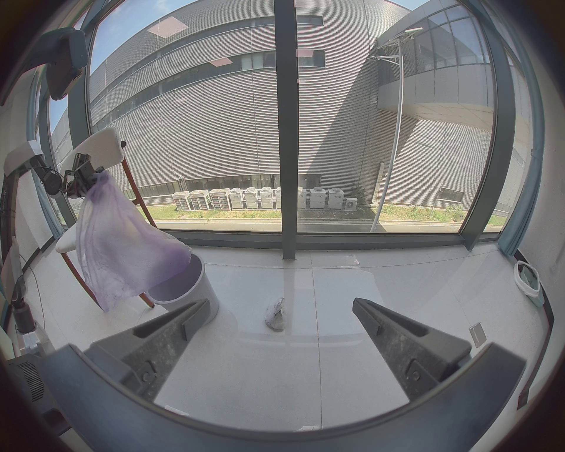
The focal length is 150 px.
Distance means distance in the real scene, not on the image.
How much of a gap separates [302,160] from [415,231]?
90.9 cm

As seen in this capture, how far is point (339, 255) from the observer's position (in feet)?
2.65

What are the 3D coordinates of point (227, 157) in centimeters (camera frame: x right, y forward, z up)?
(-27.2, 70.2, 34.5)

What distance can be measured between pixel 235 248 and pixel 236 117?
0.69m

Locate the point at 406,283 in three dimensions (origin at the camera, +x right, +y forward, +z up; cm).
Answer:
(62.8, 60.8, -28.5)

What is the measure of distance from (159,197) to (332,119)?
1.14 metres

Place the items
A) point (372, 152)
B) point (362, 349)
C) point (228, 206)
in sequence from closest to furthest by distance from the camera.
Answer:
point (362, 349) → point (372, 152) → point (228, 206)

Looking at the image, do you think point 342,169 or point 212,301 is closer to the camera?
point 212,301

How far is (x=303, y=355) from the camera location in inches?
16.65

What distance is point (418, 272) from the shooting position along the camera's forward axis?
648mm

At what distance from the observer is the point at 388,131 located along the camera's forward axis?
0.58m

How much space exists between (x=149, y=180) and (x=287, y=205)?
938 millimetres

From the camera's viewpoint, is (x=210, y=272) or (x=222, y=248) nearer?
(x=210, y=272)

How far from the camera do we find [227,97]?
21.07 inches

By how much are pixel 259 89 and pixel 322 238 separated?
2.651 ft

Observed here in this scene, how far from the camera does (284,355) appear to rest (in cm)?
42.7

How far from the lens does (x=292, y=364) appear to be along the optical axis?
401 millimetres

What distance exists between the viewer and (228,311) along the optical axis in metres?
0.57

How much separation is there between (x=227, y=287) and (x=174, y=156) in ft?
2.50

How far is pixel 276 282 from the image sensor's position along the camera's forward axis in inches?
27.10

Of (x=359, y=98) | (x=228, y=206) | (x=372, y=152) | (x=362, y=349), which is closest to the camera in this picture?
(x=362, y=349)

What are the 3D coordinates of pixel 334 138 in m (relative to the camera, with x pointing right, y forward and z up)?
(0.248, 0.636, 0.414)

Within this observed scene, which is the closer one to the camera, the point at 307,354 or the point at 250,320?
the point at 307,354
